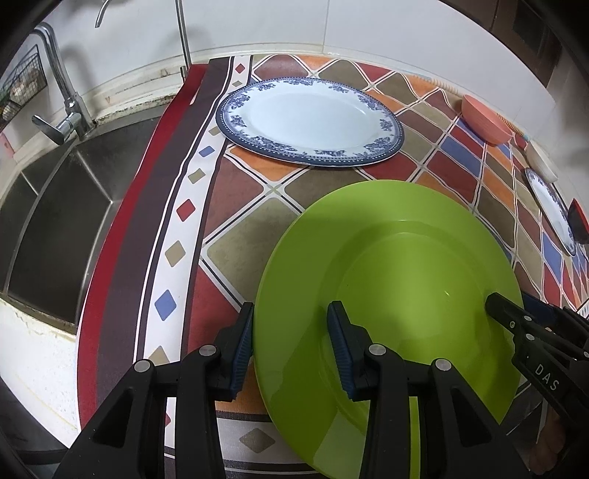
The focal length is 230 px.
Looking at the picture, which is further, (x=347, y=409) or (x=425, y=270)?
(x=425, y=270)

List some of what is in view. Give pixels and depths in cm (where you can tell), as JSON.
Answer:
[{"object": "faucet", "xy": [62, 85]}, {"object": "blue-rimmed white plate", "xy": [309, 118], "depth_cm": 21.9}, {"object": "large green plate", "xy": [398, 276], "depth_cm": 13.4}, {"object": "steel sink", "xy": [55, 206]}]

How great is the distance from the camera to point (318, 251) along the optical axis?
12.5cm

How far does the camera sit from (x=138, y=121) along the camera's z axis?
10.27 inches

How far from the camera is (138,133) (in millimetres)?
278

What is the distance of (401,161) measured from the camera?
197mm

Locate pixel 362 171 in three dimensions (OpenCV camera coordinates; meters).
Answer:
(0.062, -0.069, 0.183)

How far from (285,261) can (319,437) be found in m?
0.092

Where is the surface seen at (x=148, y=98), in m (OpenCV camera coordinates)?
(-0.260, -0.275, 0.279)

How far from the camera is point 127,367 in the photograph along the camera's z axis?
0.328ft

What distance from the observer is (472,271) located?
134 mm

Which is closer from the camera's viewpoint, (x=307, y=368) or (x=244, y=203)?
(x=307, y=368)

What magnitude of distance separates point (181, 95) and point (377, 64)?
1.081ft

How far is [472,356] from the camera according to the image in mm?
105

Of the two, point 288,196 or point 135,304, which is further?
point 288,196

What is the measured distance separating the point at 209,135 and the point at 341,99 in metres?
0.175

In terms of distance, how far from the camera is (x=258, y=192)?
165 mm

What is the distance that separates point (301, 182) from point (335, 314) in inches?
4.29
